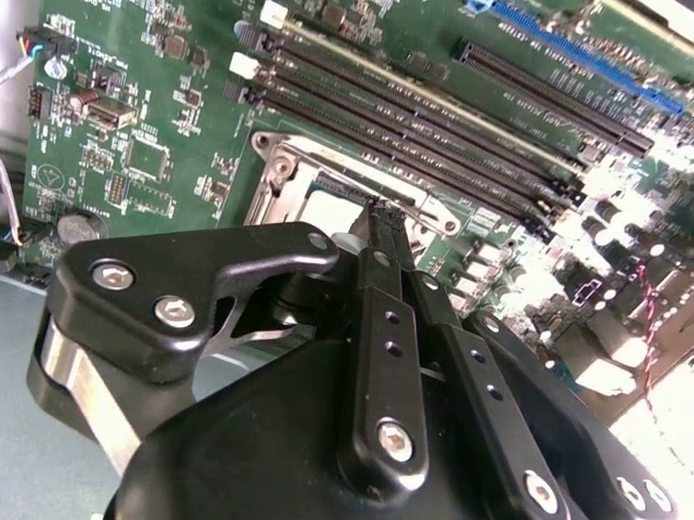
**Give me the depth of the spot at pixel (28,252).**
The camera is 21.9 cm from the spot at pixel (28,252).

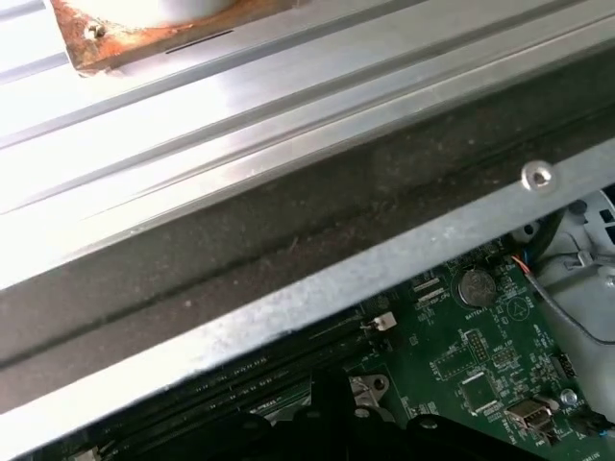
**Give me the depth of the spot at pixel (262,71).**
The camera is 23.4 cm from the spot at pixel (262,71).

